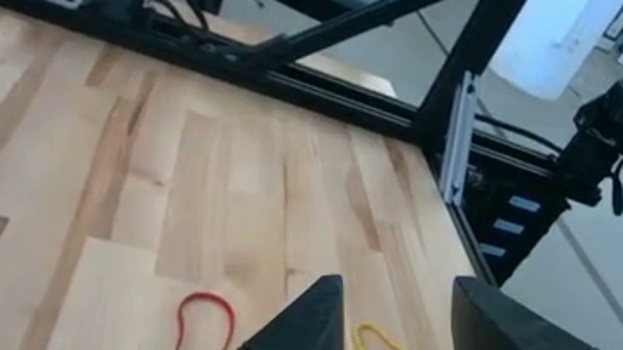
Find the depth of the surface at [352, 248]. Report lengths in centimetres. 45.7cm
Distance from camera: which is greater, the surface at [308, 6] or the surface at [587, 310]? the surface at [587, 310]
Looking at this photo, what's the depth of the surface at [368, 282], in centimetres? 42.9cm
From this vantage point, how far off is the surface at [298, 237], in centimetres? 44.0cm
